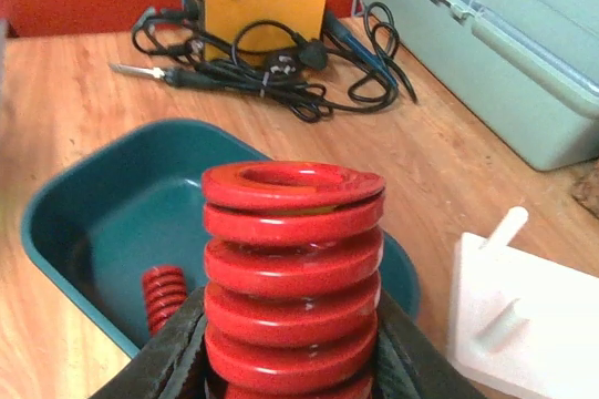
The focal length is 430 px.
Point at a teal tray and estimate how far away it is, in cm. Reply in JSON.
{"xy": [119, 215], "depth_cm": 35.1}
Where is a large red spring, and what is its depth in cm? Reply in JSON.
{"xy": [293, 252], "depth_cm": 5.9}
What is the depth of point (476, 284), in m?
0.338
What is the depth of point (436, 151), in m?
0.471
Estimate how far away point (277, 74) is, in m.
0.489
